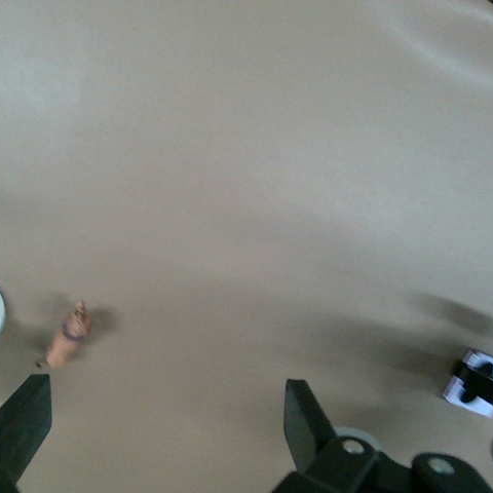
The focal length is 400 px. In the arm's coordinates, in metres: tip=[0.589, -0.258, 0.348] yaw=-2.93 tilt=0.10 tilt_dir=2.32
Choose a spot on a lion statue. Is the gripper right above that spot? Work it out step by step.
Lion statue: pixel (70, 340)
Going straight down, the gripper lands at: (170, 251)
Error right in the picture ≈ -0.122 m
Error up in the picture ≈ -0.095 m
Picture right, in the arm's axes = (cos(yaw), sin(yaw)) = (cos(-2.93), sin(-2.93)) = (-0.978, -0.210)
Picture up, in the arm's axes = (-sin(yaw), cos(yaw)) = (0.210, -0.978)
Move = error right × picture right + error up × picture up = -0.122 × (-0.978, -0.210) + (-0.095) × (0.210, -0.978) = (0.099, 0.119) m
Target = tip + move = (0.589, -0.258) + (0.099, 0.119) = (0.688, -0.139) m
Length of the move = √(0.099² + 0.119²) = 0.155 m
Lined up (within 0.02 m)? 0.155 ≥ 0.02, so no
